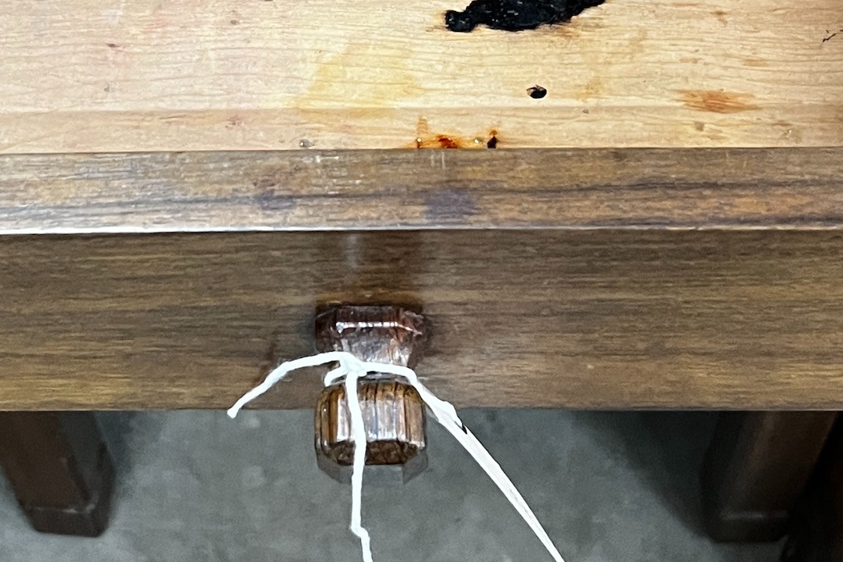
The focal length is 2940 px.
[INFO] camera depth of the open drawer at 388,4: 0.788 m
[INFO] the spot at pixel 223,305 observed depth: 0.677 m
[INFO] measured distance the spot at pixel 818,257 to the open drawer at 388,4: 0.174 m
